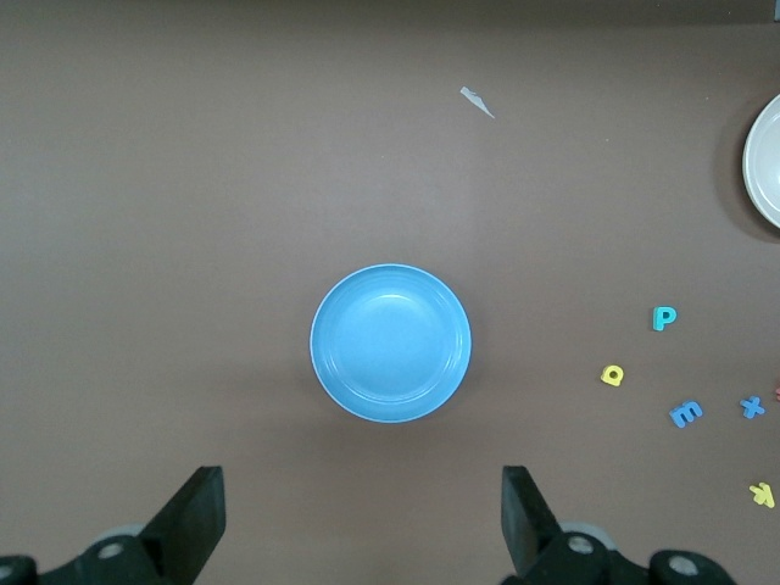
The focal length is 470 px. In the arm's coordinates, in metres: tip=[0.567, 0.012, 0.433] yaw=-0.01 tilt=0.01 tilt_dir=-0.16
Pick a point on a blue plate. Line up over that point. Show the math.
Blue plate: pixel (391, 334)
Spot straight below the gripper: (382, 316)
Error right in the picture ≈ 0.011 m
Error up in the picture ≈ -0.023 m
Picture right, in the arm's axes = (cos(yaw), sin(yaw)) = (cos(-0.01), sin(-0.01)) = (1.000, -0.010)
Picture up, in the arm's axes = (-sin(yaw), cos(yaw)) = (0.010, 1.000)
Move = error right * picture right + error up * picture up = 0.011 * (1.000, -0.010) + (-0.023) * (0.010, 1.000) = (0.011, -0.023) m
Goal = tip + move = (0.567, 0.012) + (0.011, -0.023) = (0.578, -0.011) m
Distance to move = sqrt(0.011^2 + (-0.023)^2) = 0.025 m
Already lined up (within 0.02 m)? 0.025 >= 0.02, so no
